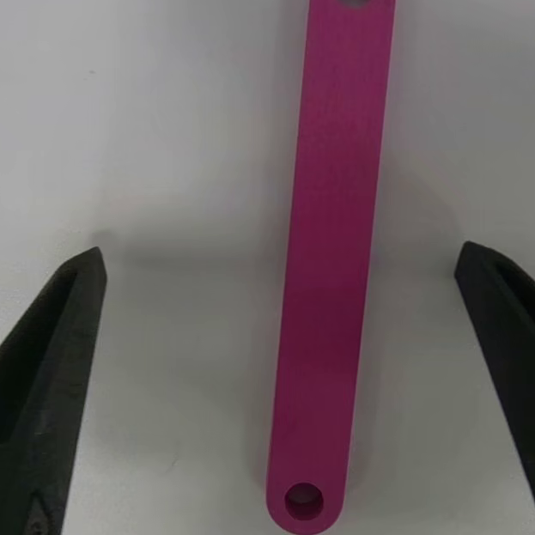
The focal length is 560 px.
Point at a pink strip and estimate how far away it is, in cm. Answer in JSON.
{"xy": [348, 46], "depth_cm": 11.6}
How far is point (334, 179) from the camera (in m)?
0.119
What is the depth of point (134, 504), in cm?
14.2
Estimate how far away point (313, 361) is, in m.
0.123
